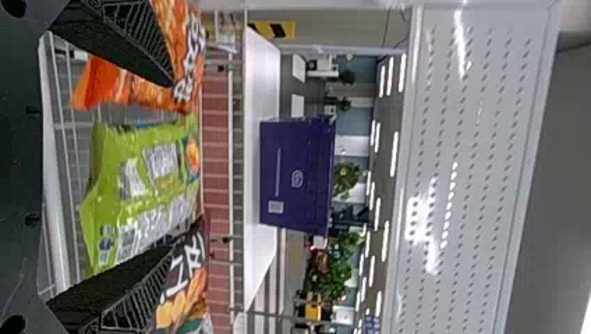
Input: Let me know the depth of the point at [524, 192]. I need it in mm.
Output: Around 445 mm
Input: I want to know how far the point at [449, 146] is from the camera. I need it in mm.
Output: Around 448 mm
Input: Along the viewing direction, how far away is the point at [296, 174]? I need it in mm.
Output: Around 1365 mm
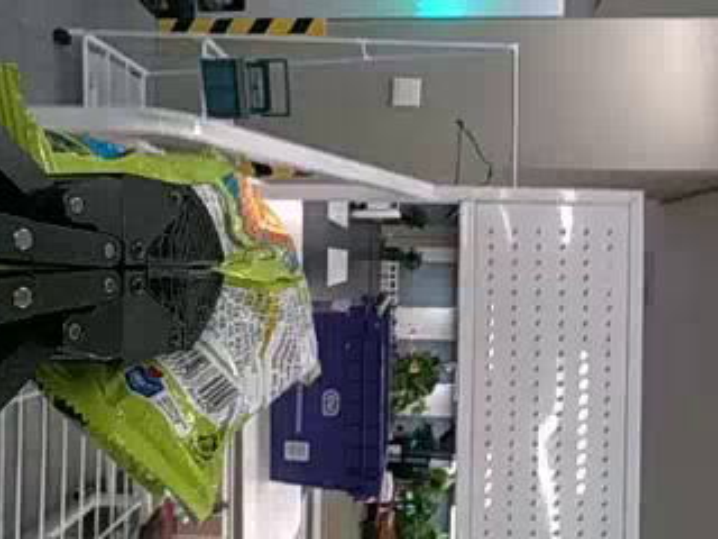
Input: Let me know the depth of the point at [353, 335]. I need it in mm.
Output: Around 1358 mm
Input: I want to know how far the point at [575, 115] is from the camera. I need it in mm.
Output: Around 2075 mm
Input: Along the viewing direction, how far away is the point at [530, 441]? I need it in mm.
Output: Around 505 mm
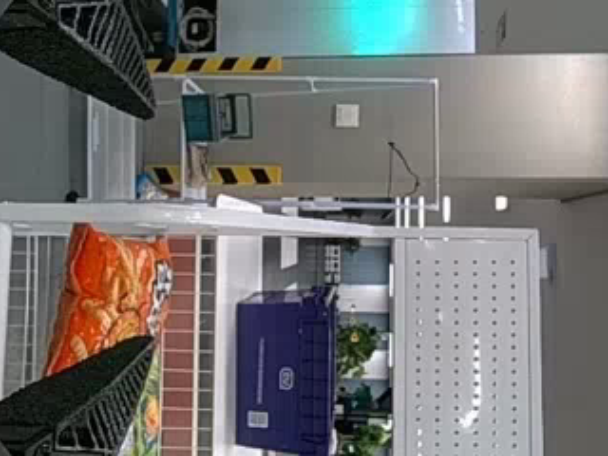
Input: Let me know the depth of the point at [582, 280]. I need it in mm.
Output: Around 2604 mm
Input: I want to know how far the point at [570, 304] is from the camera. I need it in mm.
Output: Around 2750 mm
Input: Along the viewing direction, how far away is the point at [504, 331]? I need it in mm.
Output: Around 532 mm
